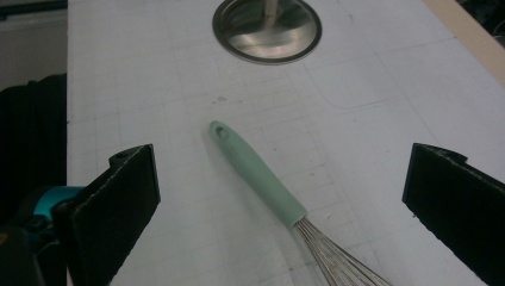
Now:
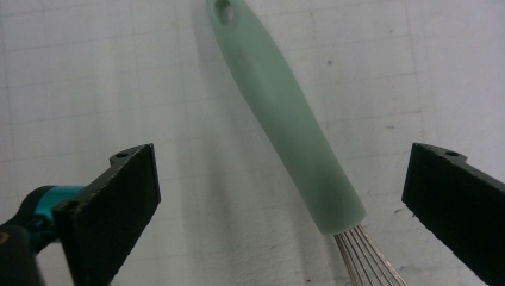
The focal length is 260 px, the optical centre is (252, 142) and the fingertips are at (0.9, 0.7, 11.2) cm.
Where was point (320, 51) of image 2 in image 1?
[269, 145]
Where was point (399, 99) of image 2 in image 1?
[312, 160]
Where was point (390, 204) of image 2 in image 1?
[323, 214]
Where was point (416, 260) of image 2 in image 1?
[346, 243]
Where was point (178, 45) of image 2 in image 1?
[196, 152]
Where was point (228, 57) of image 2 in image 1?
[225, 152]
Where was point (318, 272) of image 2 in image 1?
[295, 262]
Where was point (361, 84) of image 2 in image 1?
[292, 156]
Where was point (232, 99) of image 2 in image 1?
[229, 173]
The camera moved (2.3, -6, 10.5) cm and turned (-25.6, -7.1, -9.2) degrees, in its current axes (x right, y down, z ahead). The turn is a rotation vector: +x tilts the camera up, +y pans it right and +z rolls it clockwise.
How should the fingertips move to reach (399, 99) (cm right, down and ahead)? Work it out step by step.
In image 1: (312, 160)
Lens distortion: small
Corrected for the turn = (312, 160) rotated by (25.6, 7.1, 9.2) degrees = (359, 51)
Shift in y = 51 - 99 = -48 px
Pixels from centre = 51 - 142 = -91 px
Depth = (focal length · move down - pixels from centre · move ahead) / shift = (260 · (-6) - (-91) · 10.5) / (-48) = (-1560 - (-955.5)) / (-48) = -604.5 / (-48) = 12.6 cm
Right of the camera = (x - centre x) · depth / focal length = (399 - 252) · 12.6 / 260 = 7.1 cm
Down from the camera = (y - centre y) · depth / focal length = (99 - 142) · 12.6 / 260 = -2.1 cm
Offset = (right, down, depth) - fingertips = (7.1, -2.1, 12.6) - (0.9, 0.7, 11.2) = (6.2, -2.8, 1.4) cm
Between the fingers? no
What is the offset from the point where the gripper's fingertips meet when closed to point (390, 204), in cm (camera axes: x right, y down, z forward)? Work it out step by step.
In image 1: (323, 214)
Lens distortion: small
Corrected for the turn = (323, 214) rotated by (25.6, 7.1, 9.2) degrees = (353, 110)
Shift in y = 110 - 204 = -94 px
Pixels from centre = 110 - 142 = -32 px
Depth = (focal length · move down - pixels from centre · move ahead) / shift = (260 · (-6) - (-32) · 10.5) / (-94) = (-1560 - (-336)) / (-94) = -1224 / (-94) = 13.0 cm
Right of the camera = (x - centre x) · depth / focal length = (390 - 252) · 13.0 / 260 = 6.9 cm
Down from the camera = (y - centre y) · depth / focal length = (204 - 142) · 13.0 / 260 = 3.1 cm
Offset = (right, down, depth) - fingertips = (6.9, 3.1, 13.0) - (0.9, 0.7, 11.2) = (6.0, 2.4, 1.8) cm
Between the fingers? no
